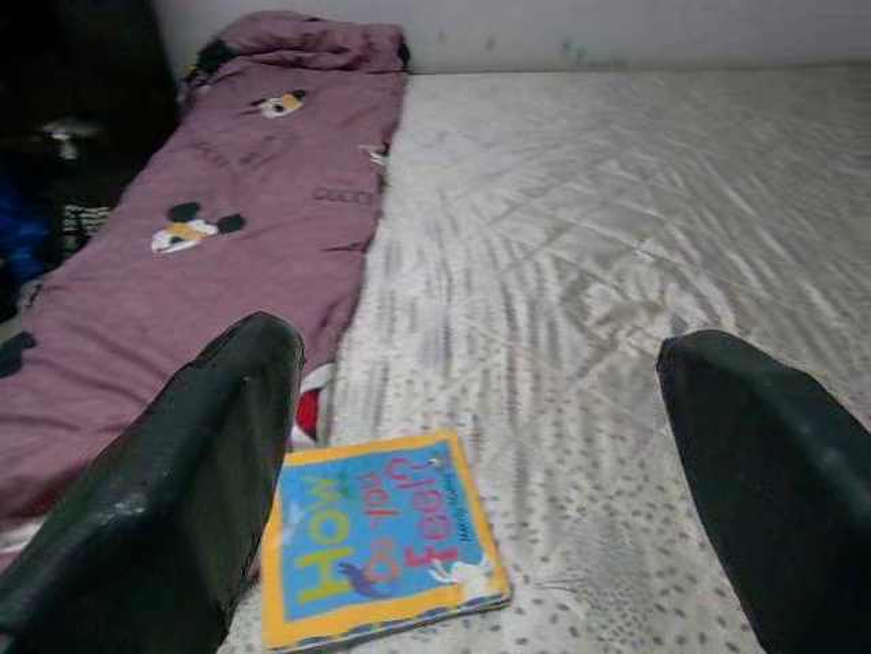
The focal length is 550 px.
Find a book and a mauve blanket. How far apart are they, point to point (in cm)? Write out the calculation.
Book: pixel (379, 545), depth: about 46.0 cm
Mauve blanket: pixel (249, 217), depth: about 85.3 cm
Difference across the image: about 42.3 cm
Depth difference = 85.3 - 46.0 = 39.3 cm
Total distance = sqrt(difference across the image^2 + depth difference^2) = sqrt(42.3^2 + 39.3^2) = 57.7 cm
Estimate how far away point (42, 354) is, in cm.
62.4
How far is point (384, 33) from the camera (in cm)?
127.3
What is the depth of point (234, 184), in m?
0.922
